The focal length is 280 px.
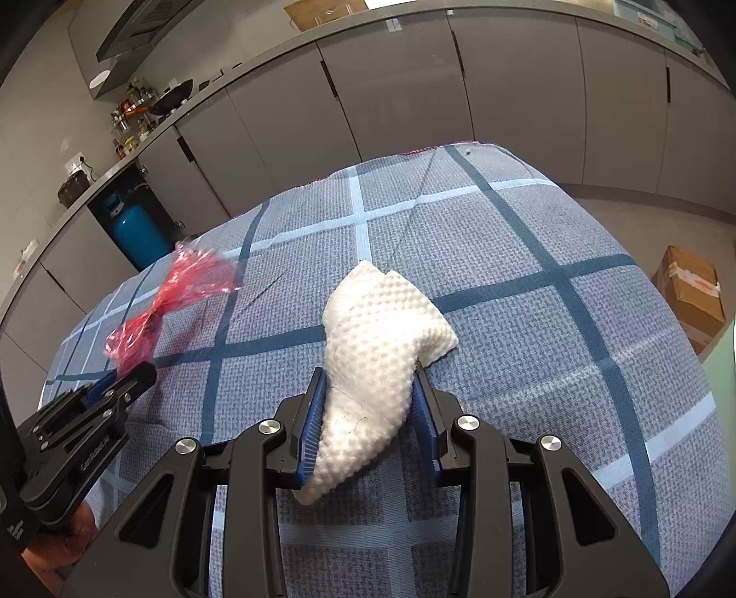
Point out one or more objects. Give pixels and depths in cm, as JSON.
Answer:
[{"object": "white paper towel", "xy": [377, 349], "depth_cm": 10.5}]

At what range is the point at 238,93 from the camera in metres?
0.812

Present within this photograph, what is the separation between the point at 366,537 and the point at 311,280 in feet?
0.506

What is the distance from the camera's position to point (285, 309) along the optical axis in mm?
177

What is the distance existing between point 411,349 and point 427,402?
0.081 ft

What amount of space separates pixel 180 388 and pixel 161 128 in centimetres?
150.8

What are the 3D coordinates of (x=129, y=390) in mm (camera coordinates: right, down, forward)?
(-151, 57, 129)

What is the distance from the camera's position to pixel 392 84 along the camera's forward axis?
723 millimetres

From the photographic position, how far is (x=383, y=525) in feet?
0.282

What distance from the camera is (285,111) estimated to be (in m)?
0.865

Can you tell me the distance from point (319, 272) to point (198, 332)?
0.344 feet

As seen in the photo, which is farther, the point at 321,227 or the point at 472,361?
the point at 321,227

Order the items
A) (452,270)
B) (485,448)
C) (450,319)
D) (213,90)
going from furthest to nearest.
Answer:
(213,90) → (452,270) → (450,319) → (485,448)

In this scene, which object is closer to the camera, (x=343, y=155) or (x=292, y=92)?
(x=292, y=92)

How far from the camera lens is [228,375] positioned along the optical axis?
0.157 meters

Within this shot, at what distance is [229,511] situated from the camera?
0.142ft

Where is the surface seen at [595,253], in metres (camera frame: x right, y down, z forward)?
(0.143, -0.030, 0.131)

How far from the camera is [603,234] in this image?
140mm
